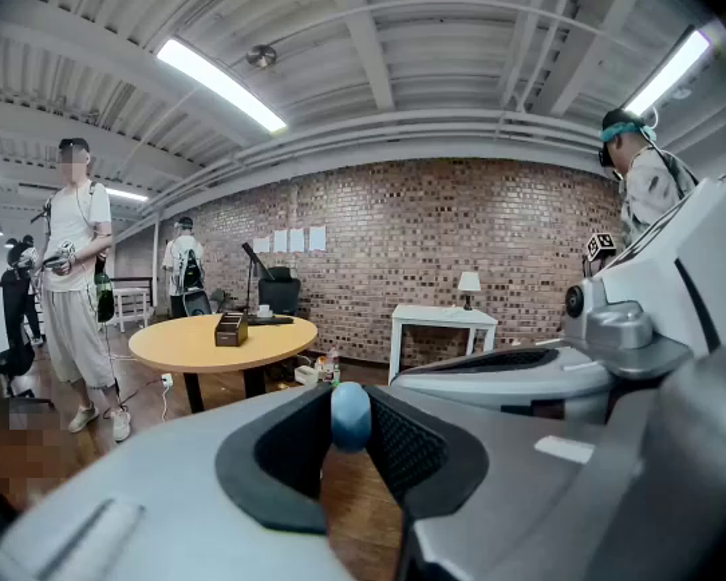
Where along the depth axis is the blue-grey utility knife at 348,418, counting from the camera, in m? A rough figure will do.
It's roughly 0.09m from the lens.

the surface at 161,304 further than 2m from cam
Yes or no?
Yes.

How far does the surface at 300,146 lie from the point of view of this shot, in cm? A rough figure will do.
202cm, roughly.

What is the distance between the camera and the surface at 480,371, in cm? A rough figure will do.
It's about 9cm away.

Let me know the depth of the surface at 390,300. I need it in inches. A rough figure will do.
I'd estimate 88in.

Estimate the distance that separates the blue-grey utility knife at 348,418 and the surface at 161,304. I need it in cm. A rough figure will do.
Close to 583cm.

